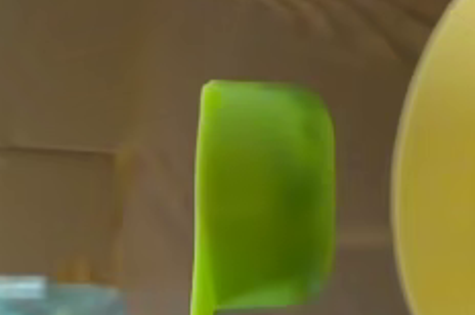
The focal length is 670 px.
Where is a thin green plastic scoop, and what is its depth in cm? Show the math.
Pixel: (263, 230)
Edges: (194, 282), (318, 289)
Apparent span = √((318 − 194)² + (289 − 282)²) = 124 px
Physical span ≈ 2.1 cm
Depth = focal length × physical span / apparent span = 670 × 2.1 / 124 = 11.3 cm
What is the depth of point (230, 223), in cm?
11.0
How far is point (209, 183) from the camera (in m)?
0.11
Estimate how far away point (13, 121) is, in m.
0.89
